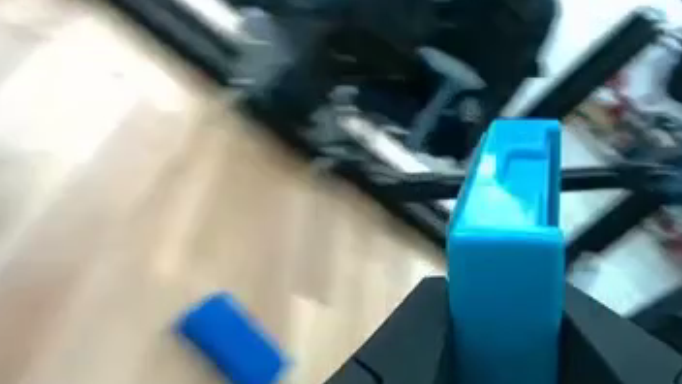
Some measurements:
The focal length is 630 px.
Operator: What's the depth of pixel x=299, y=260 in this frame in m?
Robot: 0.494 metres.
Operator: distance between pixel x=210, y=237 and pixel x=456, y=353 in m?
Robot: 0.367 metres.
Operator: Hey, which is nearer the camera, pixel x=425, y=22 or pixel x=467, y=270?
Robot: Pixel x=467, y=270.
Operator: Figure out whether pixel x=456, y=353 or pixel x=103, y=154 is nearer the camera.
Robot: Pixel x=456, y=353.
Operator: Not the pixel distance, the real one: how far is pixel x=299, y=260 from pixel x=425, y=22 in m?
Robot: 0.245 metres.
Operator: Distance from camera to pixel x=210, y=237: does it exceed 0.2 metres? Write 1 for yes and 0 for no.
Robot: 1
Operator: Say the depth of pixel x=514, y=381. Use m.
Robot: 0.087 metres.
